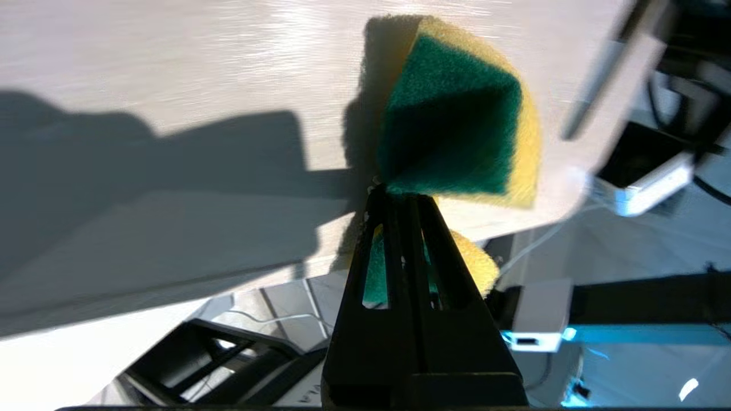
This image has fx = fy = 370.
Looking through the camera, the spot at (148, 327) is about 26.8 centimetres away.
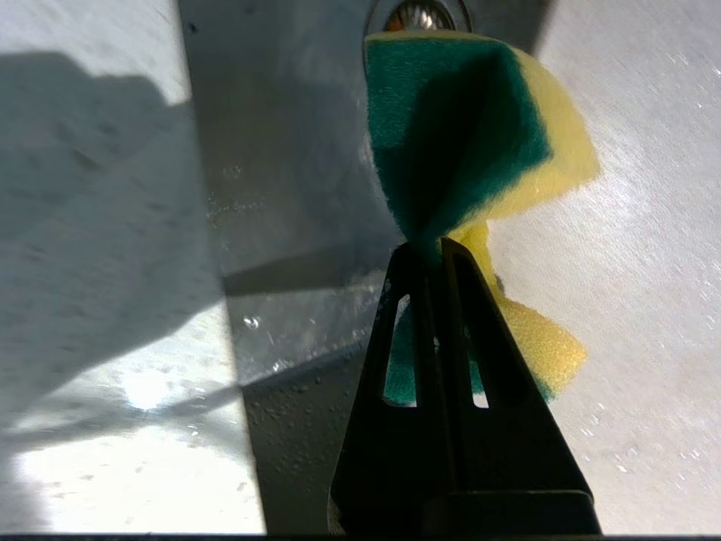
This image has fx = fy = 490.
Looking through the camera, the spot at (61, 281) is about 33.6 centimetres away.
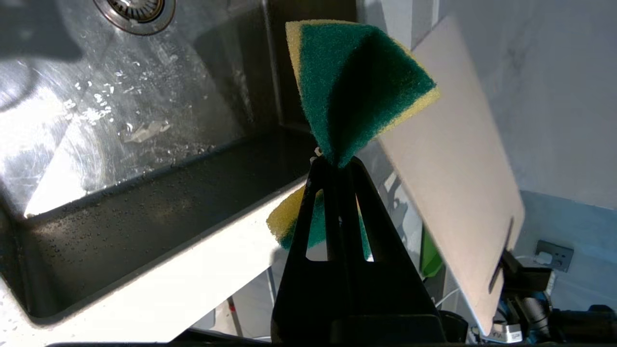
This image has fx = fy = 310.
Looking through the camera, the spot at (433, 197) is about 35.5 centimetres away.
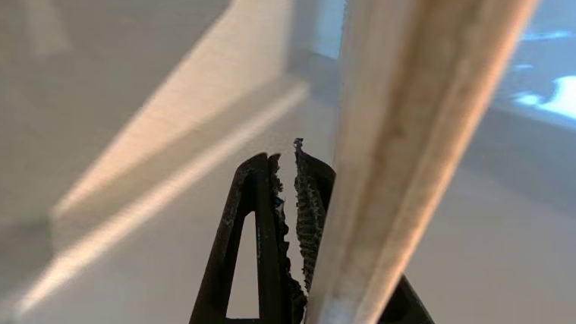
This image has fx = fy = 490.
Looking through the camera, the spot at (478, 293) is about 36.8 centimetres away.
